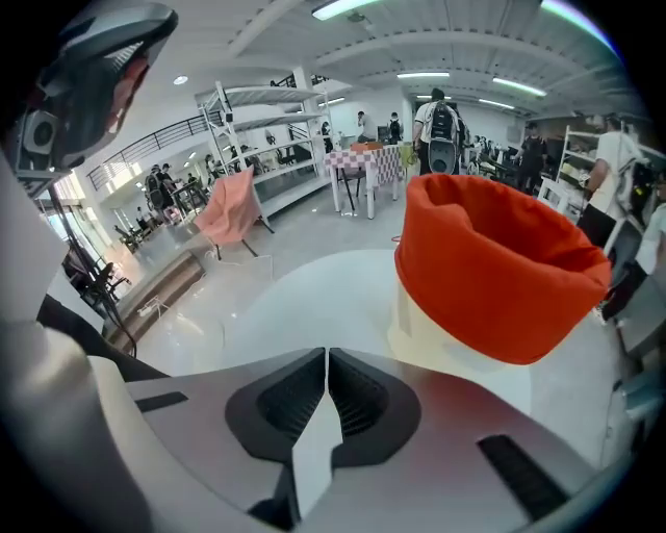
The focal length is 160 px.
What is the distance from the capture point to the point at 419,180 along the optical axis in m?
0.11

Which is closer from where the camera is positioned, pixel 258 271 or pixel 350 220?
pixel 258 271

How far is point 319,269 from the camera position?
32.4 centimetres

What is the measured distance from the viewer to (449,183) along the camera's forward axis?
13.1 cm

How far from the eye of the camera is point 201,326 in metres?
1.07

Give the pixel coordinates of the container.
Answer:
(489,272)

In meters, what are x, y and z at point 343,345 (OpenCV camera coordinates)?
(0.021, 0.108, 0.210)

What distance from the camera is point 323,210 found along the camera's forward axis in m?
2.11

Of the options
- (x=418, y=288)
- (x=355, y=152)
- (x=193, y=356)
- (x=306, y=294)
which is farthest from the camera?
(x=355, y=152)

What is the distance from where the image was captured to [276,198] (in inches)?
95.59

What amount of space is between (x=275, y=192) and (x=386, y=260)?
302.8cm

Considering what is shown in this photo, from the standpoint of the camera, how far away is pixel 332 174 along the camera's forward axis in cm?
165.5

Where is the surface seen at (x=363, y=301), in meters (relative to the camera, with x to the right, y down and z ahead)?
(0.058, 0.054, 0.256)

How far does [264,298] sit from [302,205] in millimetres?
2366

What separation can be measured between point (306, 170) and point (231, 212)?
2656 mm

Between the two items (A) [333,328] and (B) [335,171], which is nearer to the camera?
(A) [333,328]

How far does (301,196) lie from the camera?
7.804ft

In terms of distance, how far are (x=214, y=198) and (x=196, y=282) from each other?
101.0 centimetres
